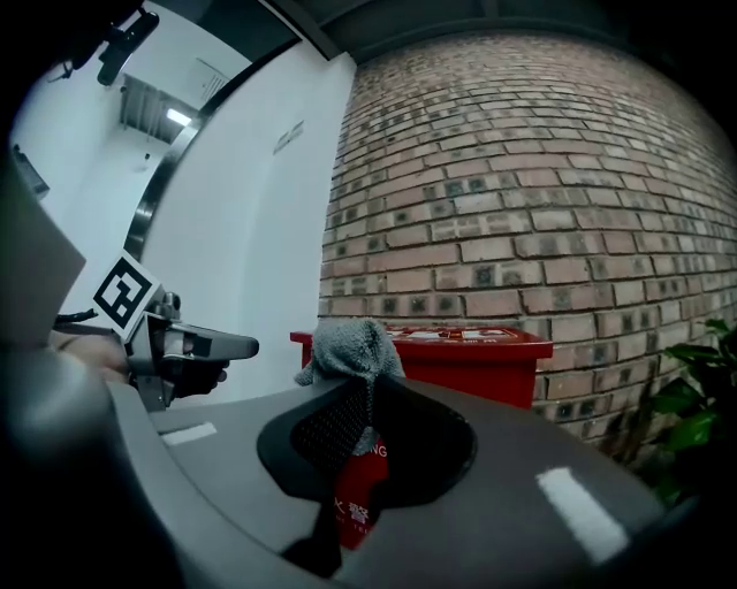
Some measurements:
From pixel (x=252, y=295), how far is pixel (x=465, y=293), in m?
Around 0.561 m.

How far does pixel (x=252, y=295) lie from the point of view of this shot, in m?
About 0.449 m from the camera.

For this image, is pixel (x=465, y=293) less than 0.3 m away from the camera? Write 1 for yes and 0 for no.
0

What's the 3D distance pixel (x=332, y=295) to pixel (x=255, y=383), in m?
It comes to 0.356 m.

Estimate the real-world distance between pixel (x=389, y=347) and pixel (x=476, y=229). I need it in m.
My estimate is 0.382 m.

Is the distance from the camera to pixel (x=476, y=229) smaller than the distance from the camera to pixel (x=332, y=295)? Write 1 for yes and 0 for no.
1

